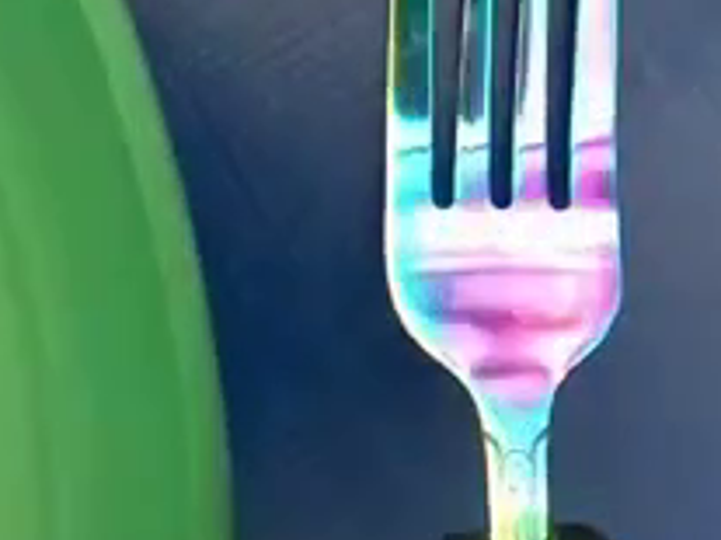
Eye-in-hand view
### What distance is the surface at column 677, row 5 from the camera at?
The surface at column 677, row 5 sits about 13.0 cm away.

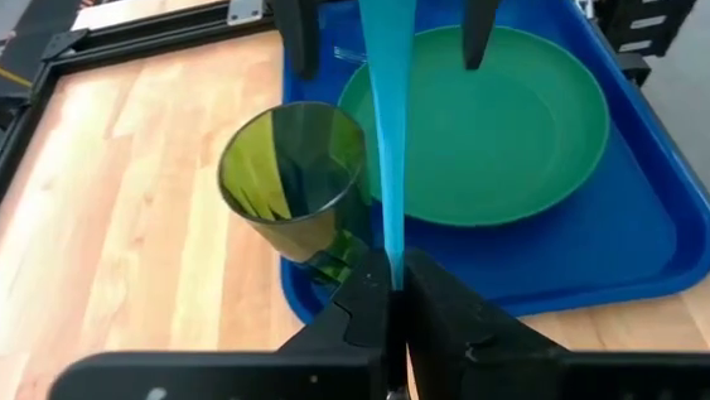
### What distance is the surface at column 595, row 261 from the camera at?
The surface at column 595, row 261 sits about 32.8 cm away.

